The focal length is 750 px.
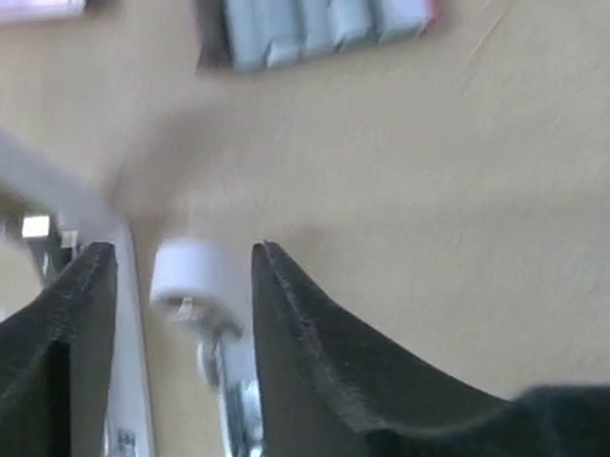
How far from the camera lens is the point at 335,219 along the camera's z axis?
270 millimetres

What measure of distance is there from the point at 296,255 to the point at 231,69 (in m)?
0.07

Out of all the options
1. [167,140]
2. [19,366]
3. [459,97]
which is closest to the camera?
[19,366]

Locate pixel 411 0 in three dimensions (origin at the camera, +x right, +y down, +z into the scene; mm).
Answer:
(33, -73, 243)

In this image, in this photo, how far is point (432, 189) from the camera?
0.862ft

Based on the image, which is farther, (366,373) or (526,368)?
(526,368)

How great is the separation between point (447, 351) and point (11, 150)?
0.16m

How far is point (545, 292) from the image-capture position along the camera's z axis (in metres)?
0.26

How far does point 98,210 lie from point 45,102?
0.06 m

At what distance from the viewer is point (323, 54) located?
0.27 metres

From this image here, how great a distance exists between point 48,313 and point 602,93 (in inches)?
8.03

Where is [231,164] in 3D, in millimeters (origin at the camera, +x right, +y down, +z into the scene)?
(-28, -24, 277)

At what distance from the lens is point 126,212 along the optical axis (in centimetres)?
28.7

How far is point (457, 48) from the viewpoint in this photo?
257 millimetres

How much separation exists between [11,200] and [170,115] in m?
0.08

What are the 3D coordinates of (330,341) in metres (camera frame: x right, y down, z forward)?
(0.003, 0.014, 0.096)

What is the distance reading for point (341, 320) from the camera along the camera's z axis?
0.10 metres

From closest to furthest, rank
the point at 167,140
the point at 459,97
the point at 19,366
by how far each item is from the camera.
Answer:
the point at 19,366 → the point at 459,97 → the point at 167,140

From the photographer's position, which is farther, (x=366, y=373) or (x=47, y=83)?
(x=47, y=83)

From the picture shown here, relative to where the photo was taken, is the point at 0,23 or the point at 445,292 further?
the point at 0,23

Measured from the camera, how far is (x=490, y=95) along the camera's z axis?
256 millimetres

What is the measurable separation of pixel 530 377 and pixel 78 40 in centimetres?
20.6

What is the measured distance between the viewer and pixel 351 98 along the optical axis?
0.872 ft
